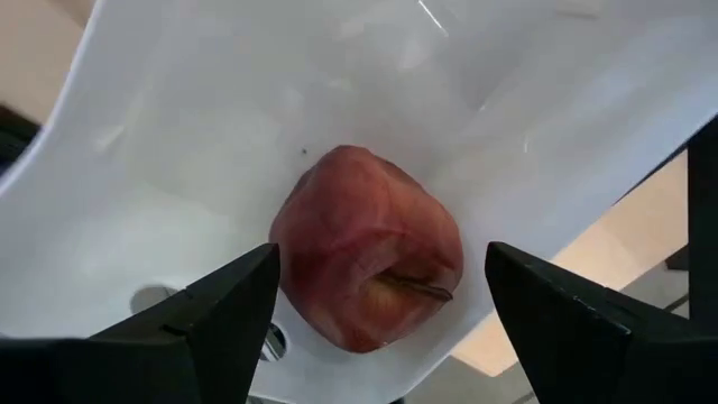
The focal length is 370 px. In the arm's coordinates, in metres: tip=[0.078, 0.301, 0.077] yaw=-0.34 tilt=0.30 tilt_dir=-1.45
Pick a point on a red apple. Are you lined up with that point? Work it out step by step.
Red apple: at (365, 231)
Going straight down, the gripper lands at: (390, 253)
Offset right in the image ~ -0.008 m
Offset up in the image ~ 0.008 m
Image right, in the arm's axes = (cos(yaw), sin(yaw)) = (cos(-0.34), sin(-0.34)) = (0.943, -0.333)
Image up, in the arm's axes = (-sin(yaw), cos(yaw)) = (0.333, 0.943)
Move = offset right * image right + offset up * image up = -0.008 * (0.943, -0.333) + 0.008 * (0.333, 0.943) = (-0.005, 0.010) m
New position = tip + move = (0.078, 0.301) + (-0.005, 0.010) = (0.073, 0.311) m
Distance to move = sqrt((-0.005)**2 + 0.010**2) = 0.011 m
Lined up (within 0.02 m)? 0.011 < 0.02, so yes
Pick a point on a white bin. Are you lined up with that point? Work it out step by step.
White bin: at (527, 99)
Going straight down, the gripper lands at: (390, 253)
Offset right in the image ~ 0.071 m
Offset up in the image ~ 0.024 m
Image right, in the arm's axes = (cos(yaw), sin(yaw)) = (cos(-0.34), sin(-0.34)) = (0.943, -0.333)
Image up, in the arm's axes = (-sin(yaw), cos(yaw)) = (0.333, 0.943)
Move = offset right * image right + offset up * image up = 0.071 * (0.943, -0.333) + 0.024 * (0.333, 0.943) = (0.075, -0.001) m
New position = tip + move = (0.078, 0.301) + (0.075, -0.001) = (0.153, 0.300) m
Distance to move = sqrt(0.075**2 + (-0.001)**2) = 0.075 m
Lined up (within 0.02 m)? 0.075 >= 0.02, so no
